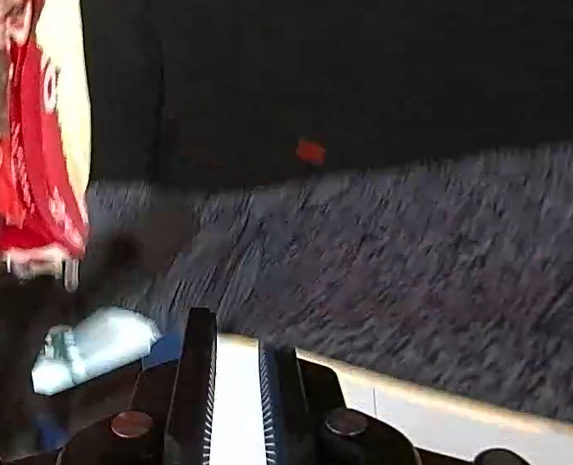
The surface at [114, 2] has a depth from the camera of 7.6 inches.
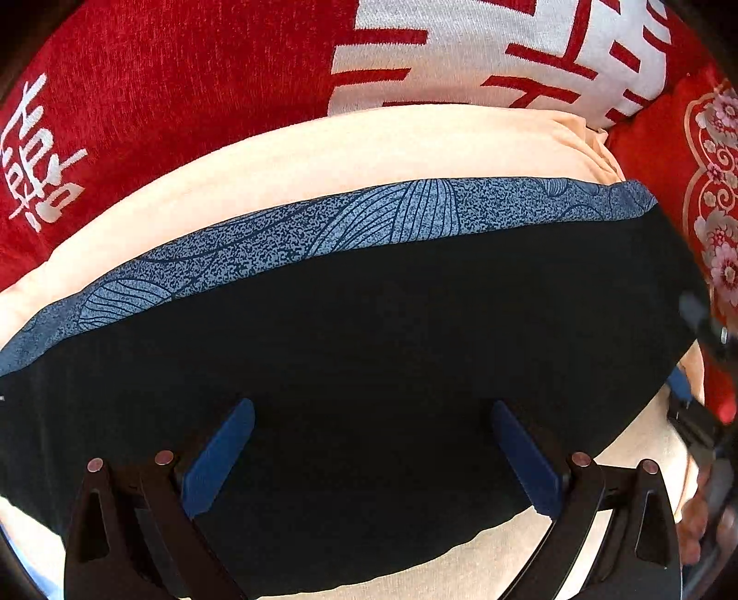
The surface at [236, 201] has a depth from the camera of 5.4 inches.
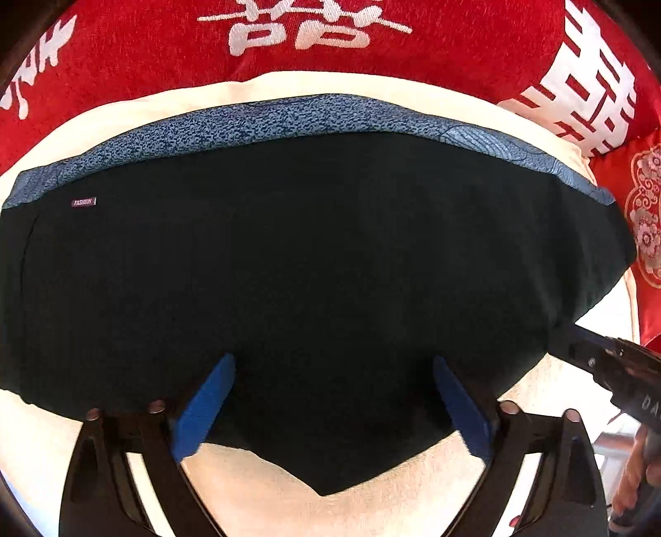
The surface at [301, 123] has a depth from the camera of 5.4 inches.
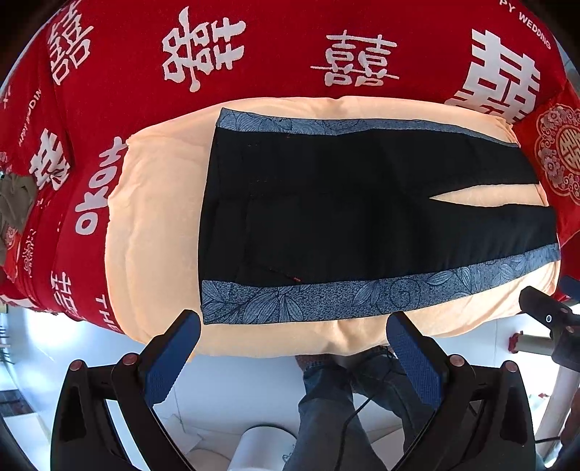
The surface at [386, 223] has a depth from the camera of 11.8 inches.
